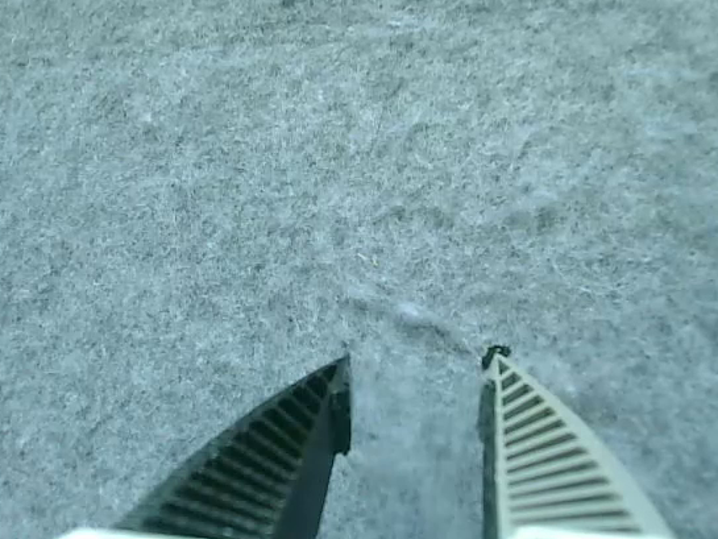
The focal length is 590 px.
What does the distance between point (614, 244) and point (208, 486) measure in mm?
107

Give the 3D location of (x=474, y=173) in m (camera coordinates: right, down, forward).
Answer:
(0.031, -0.026, 0.160)

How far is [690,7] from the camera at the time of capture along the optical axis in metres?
0.150

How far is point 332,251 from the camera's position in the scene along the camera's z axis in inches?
6.73

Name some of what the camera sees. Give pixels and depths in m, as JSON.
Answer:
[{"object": "grey table", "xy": [345, 121], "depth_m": 0.180}]

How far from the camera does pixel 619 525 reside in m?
0.080

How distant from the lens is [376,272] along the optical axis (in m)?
0.164

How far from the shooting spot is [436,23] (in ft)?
0.578

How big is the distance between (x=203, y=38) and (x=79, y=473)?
5.86 inches

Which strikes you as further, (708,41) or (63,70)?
(63,70)

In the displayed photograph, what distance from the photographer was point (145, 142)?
0.208 m

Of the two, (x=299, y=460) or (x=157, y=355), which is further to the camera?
(x=157, y=355)

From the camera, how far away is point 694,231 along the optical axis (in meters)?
0.138

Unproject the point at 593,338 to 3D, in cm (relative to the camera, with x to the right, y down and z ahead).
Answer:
(5.6, 1.6, 14.0)

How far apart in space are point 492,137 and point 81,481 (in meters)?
0.160

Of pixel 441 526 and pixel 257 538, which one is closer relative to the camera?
pixel 257 538

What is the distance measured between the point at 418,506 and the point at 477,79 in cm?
11.5

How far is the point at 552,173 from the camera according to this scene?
0.153m
